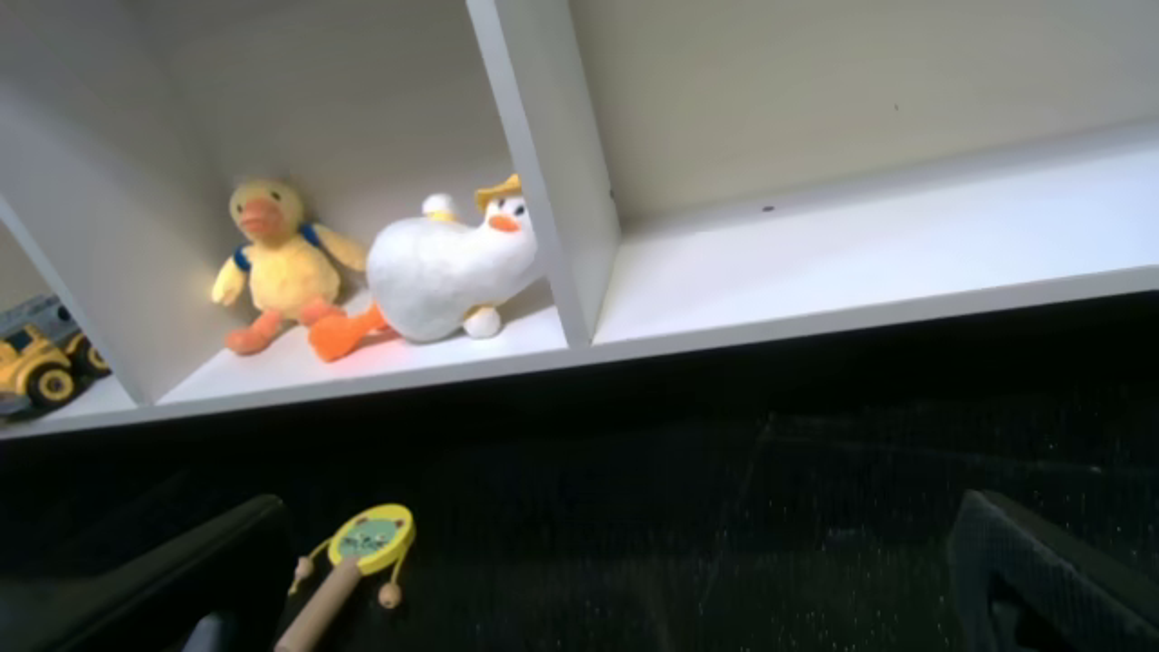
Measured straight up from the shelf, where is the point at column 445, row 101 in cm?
12.3
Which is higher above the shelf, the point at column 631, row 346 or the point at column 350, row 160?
point at column 350, row 160
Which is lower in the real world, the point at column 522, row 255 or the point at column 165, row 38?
point at column 522, row 255
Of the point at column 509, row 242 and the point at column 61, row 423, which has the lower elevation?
point at column 61, row 423
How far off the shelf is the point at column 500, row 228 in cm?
6.0
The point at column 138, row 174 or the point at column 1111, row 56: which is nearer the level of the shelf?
point at column 1111, row 56
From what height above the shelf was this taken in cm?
15.8
